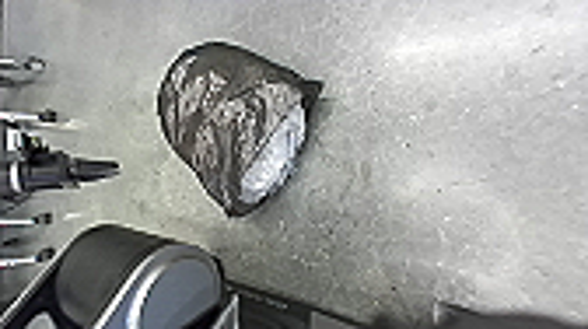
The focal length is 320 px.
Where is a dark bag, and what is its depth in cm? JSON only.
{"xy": [218, 113], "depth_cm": 60.8}
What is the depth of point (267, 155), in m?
0.620
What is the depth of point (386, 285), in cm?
60.1
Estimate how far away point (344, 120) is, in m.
0.654
